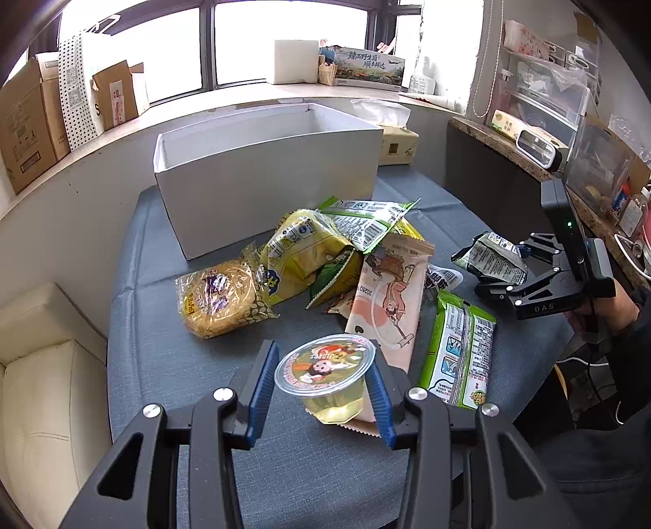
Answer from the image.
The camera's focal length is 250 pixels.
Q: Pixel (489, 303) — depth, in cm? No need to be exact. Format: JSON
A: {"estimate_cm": 25}
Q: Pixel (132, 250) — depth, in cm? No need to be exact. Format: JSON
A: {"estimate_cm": 28}
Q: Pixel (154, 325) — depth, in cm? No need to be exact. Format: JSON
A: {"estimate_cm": 21}
